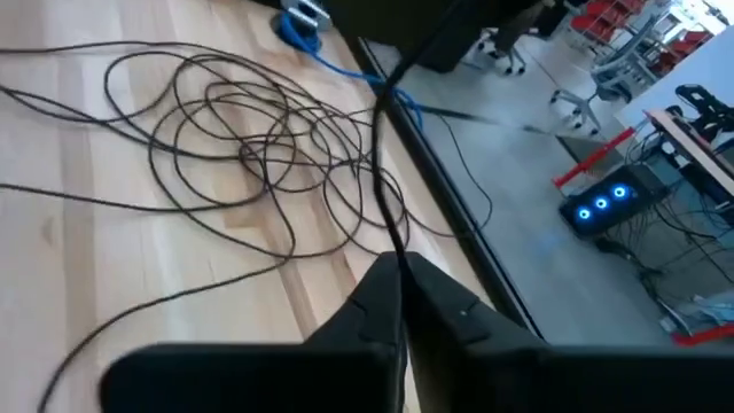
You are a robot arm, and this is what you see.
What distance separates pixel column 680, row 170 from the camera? 2.46 metres
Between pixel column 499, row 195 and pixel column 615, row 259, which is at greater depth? Pixel column 615, row 259
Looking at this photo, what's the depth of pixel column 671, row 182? 2.42 metres
